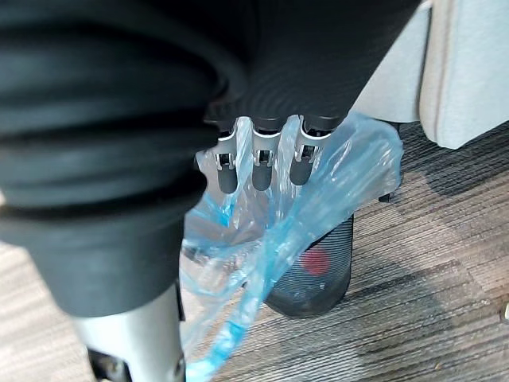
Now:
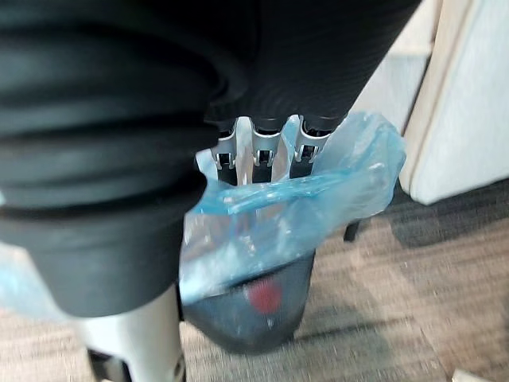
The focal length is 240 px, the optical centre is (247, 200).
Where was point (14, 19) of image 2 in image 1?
on the gripper
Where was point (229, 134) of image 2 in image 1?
on the gripper
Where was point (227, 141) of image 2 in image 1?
on the gripper
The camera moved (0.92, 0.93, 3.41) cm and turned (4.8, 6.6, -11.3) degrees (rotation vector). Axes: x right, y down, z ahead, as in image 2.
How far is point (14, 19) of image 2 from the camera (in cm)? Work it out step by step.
Same point in image 1: it moves with the camera, so can't triangulate
Depth by eye ~ 3.2 cm
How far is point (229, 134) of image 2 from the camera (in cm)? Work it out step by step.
Same point in image 1: it moves with the camera, so can't triangulate
Depth by eye ~ 12.0 cm
